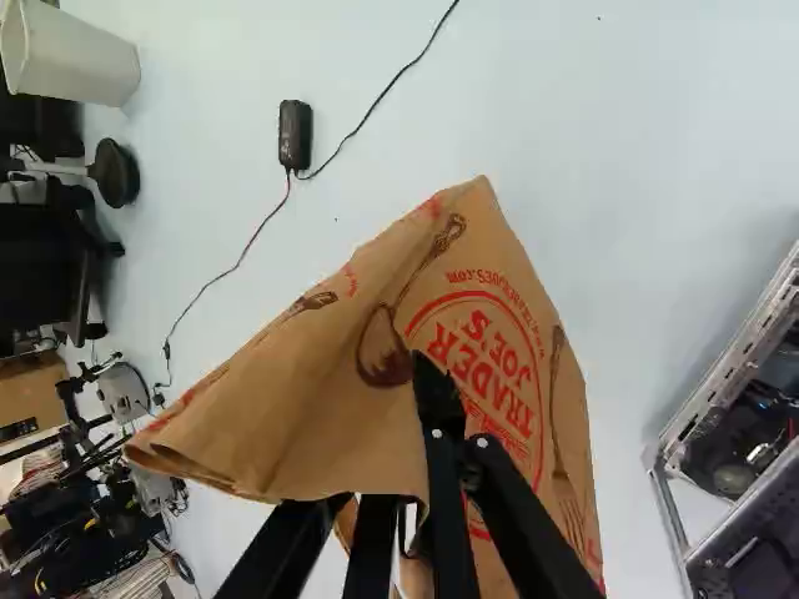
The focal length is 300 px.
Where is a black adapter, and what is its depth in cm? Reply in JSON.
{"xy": [295, 134], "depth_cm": 86.1}
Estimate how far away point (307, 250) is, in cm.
99.2
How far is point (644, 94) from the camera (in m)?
0.520
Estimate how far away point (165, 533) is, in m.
2.370
